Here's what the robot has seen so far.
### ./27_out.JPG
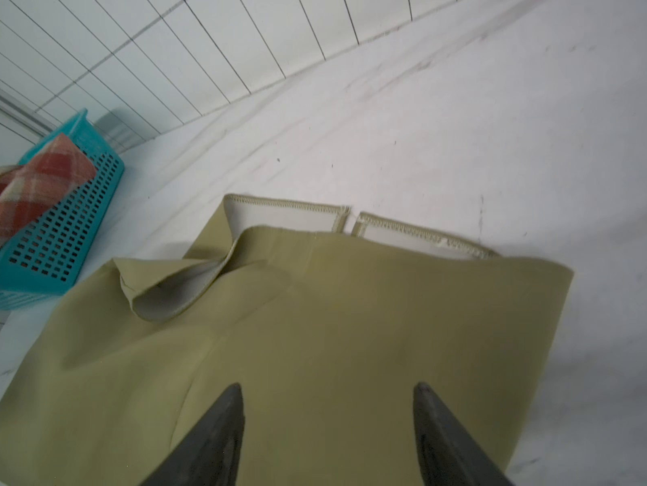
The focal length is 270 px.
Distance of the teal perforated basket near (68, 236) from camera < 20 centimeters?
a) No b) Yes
a
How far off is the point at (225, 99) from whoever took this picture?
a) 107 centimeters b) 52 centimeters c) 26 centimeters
b
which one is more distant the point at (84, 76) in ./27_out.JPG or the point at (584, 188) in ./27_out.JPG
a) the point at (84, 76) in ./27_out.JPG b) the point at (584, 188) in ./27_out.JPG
a
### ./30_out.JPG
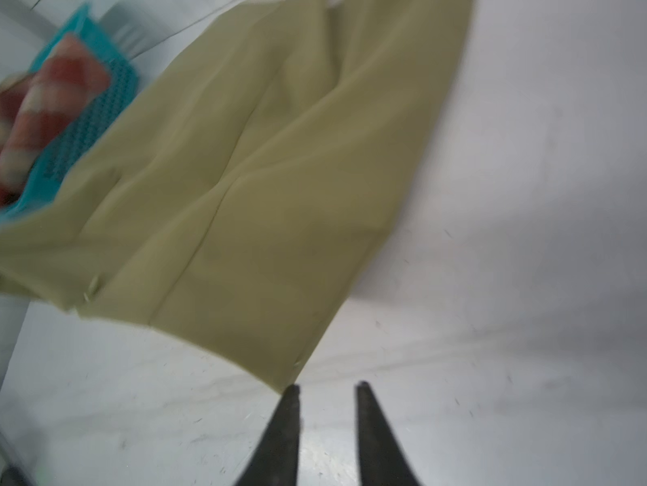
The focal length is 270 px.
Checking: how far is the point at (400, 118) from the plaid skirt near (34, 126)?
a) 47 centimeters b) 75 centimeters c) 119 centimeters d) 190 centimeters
a
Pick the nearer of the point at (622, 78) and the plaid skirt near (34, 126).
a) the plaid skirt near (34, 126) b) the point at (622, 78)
b
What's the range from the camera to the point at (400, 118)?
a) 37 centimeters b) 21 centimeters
b
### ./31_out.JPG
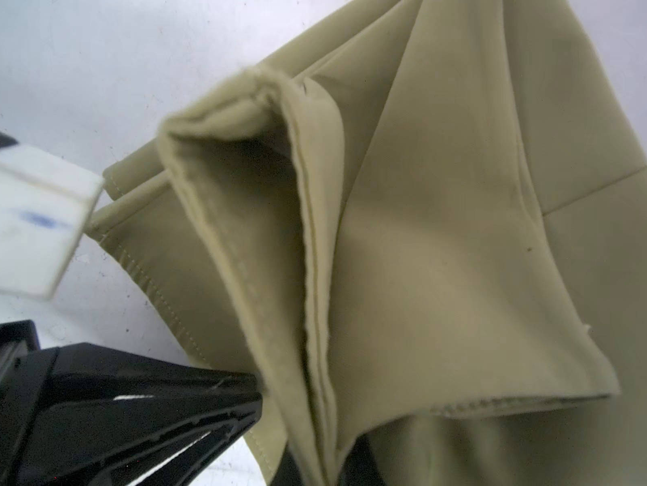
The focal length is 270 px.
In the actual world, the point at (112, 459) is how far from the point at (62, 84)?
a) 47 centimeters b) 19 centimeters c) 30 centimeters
b
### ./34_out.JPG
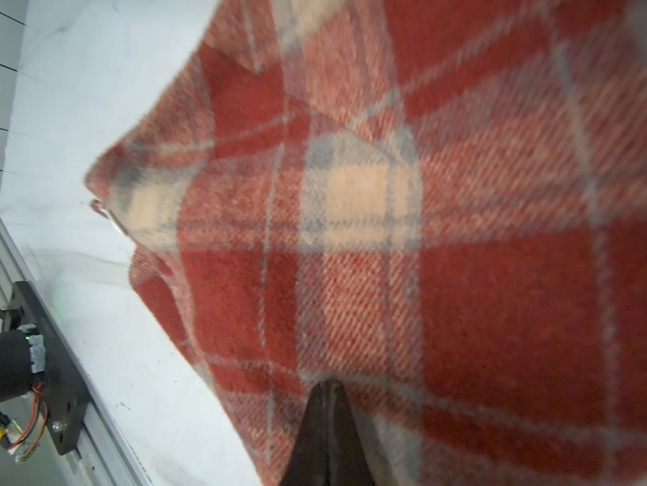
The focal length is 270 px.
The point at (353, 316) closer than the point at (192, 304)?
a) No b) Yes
b
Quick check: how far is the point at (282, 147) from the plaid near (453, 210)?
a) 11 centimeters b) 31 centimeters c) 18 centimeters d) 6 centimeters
d
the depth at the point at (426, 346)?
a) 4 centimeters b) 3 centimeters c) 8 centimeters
c
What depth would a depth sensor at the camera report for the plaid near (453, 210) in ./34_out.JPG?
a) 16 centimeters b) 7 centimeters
b
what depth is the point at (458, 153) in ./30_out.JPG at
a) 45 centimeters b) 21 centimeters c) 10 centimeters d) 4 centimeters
b
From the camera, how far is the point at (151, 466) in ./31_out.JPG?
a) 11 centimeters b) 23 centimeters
a
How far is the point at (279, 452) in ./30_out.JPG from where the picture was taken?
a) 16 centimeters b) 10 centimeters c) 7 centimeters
c
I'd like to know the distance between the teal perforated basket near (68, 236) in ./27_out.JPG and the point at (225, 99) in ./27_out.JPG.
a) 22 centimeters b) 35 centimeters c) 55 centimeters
b
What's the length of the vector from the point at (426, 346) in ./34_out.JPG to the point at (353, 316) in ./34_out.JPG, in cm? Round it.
2 centimeters
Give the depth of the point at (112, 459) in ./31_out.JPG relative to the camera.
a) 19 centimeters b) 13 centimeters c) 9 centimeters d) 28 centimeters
c
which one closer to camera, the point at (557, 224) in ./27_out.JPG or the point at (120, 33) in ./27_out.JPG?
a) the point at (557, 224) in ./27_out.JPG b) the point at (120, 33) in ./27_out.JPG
a
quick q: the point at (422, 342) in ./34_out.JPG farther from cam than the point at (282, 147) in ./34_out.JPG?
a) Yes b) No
b
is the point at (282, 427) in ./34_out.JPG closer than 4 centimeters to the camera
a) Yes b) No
b
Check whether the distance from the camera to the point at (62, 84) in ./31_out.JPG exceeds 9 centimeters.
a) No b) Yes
b
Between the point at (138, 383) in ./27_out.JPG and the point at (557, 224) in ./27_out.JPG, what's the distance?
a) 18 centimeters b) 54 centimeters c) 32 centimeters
c
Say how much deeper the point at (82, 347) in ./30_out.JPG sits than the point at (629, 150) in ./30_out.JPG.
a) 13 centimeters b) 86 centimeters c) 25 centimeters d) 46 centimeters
c
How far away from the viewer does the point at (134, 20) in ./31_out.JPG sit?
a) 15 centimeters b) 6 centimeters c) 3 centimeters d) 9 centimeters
a
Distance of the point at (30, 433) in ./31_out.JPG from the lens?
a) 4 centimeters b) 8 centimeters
b
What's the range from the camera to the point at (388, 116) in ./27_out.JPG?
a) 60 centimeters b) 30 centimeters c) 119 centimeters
b
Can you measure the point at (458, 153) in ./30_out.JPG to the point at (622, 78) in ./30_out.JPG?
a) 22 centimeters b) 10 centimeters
b
